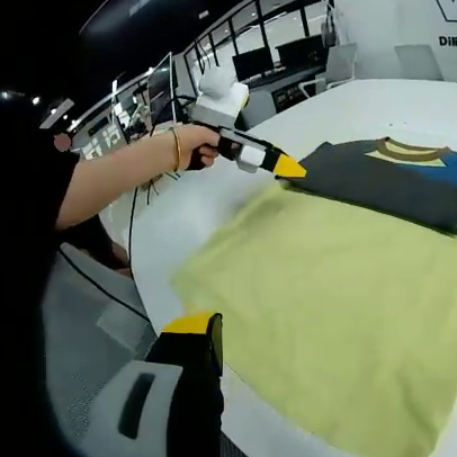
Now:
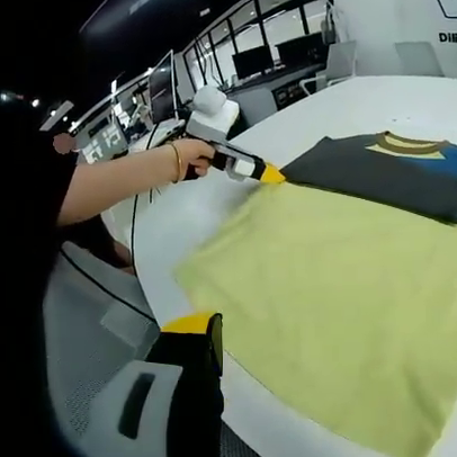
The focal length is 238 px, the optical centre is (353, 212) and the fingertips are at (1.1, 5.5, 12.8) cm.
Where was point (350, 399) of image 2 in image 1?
[343, 408]
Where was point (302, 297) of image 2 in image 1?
[298, 305]
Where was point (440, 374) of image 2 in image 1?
[435, 386]
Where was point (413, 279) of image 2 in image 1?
[411, 290]
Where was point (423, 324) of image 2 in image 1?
[419, 335]
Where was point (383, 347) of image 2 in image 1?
[378, 356]
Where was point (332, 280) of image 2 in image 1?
[329, 289]
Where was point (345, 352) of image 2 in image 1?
[339, 361]
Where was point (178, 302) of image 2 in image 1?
[174, 307]
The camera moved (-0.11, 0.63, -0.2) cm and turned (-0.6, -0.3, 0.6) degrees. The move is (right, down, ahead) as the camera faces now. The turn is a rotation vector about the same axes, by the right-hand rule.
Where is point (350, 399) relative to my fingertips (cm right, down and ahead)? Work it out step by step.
Match in image 1: (343, 408)
Lens distortion: too large to triangulate
Estimated depth ≈ 14.0 cm
Right of the camera ≈ -0.2 cm
Down from the camera ≈ 14.3 cm
From the fingertips = (right, down, depth) - fingertips = (-0.2, 14.3, 14.0) - (1.1, 5.5, 12.8) = (-1.3, 8.8, 1.2) cm
Between the fingers? no
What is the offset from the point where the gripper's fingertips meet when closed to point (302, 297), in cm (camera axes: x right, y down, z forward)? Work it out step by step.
Match in image 1: (298, 305)
Lens distortion: small
With the camera's turn undone = (298, 305) rotated by (0.6, 0.3, -0.6) degrees = (300, 303)
Parallax in y = 303 - 297 = 6 px, too small to triangulate
Estimated depth ≈ 21.9 cm
Right of the camera ≈ -5.0 cm
Down from the camera ≈ 8.4 cm
From the fingertips = (right, down, depth) - fingertips = (-5.0, 8.4, 21.9) - (1.1, 5.5, 12.8) = (-6.1, 2.9, 9.1) cm
Between the fingers? no
